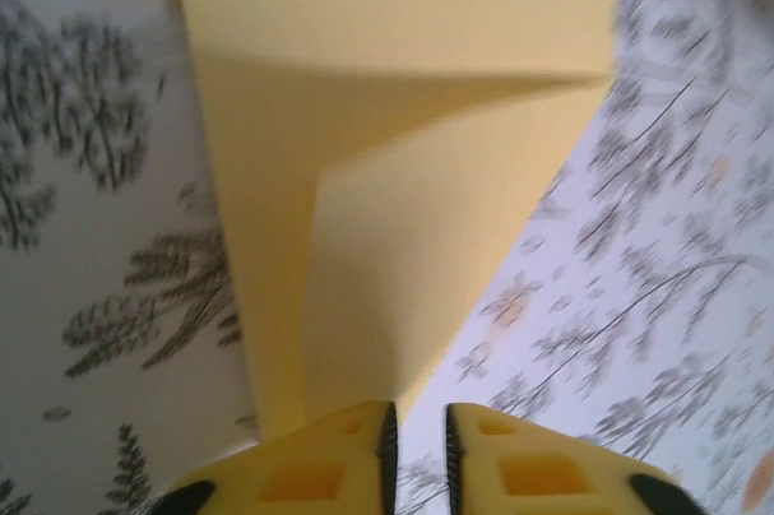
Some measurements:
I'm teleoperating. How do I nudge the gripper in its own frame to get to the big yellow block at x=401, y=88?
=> Left 0.4 centimeters, up 5.7 centimeters and forward 2.9 centimeters.
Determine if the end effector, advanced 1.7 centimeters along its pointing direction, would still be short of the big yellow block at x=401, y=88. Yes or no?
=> Yes.
